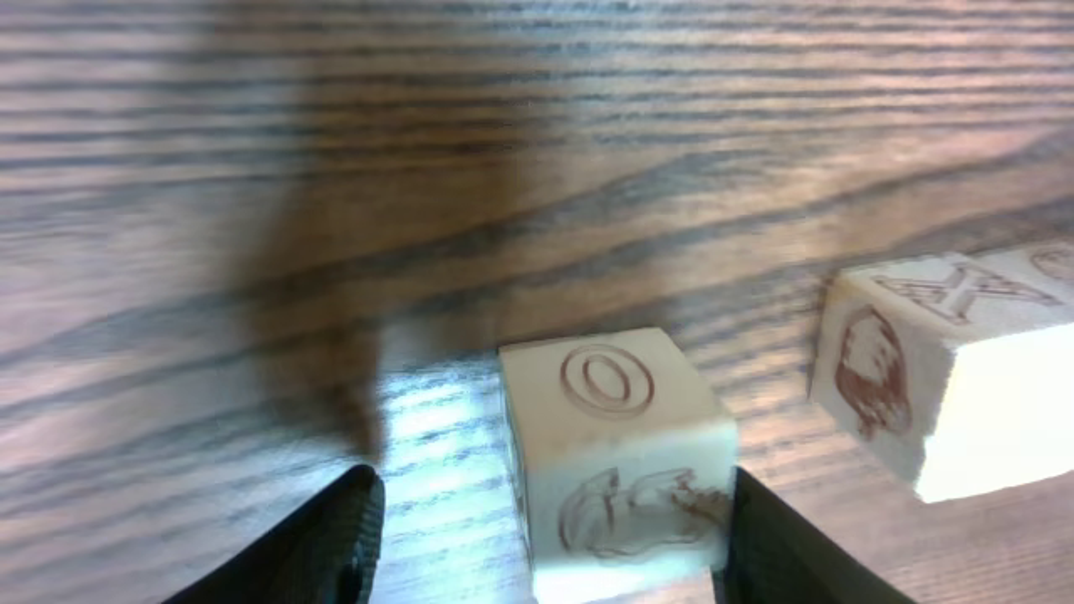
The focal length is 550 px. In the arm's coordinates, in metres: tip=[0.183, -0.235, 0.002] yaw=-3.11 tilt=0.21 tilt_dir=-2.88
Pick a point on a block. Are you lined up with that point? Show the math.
Block: at (945, 385)
Where the gripper would land: (533, 496)
Offset right in the picture: about 0.060 m
Offset up in the picture: about 0.026 m
Picture right, in the arm's axes = (cos(yaw), sin(yaw)) = (cos(-3.11), sin(-3.11)) = (-1.000, -0.032)
Picture up, in the arm's axes = (-sin(yaw), cos(yaw)) = (0.032, -1.000)
Move = offset right * picture right + offset up * picture up = 0.060 * (-1.000, -0.032) + 0.026 * (0.032, -1.000) = (-0.059, -0.028) m
Goal = tip + move = (0.183, -0.235) + (-0.059, -0.028) = (0.124, -0.263) m
Length of the move = sqrt((-0.059)^2 + (-0.028)^2) = 0.065 m
Lined up (within 0.02 m)? 0.065 >= 0.02, so no
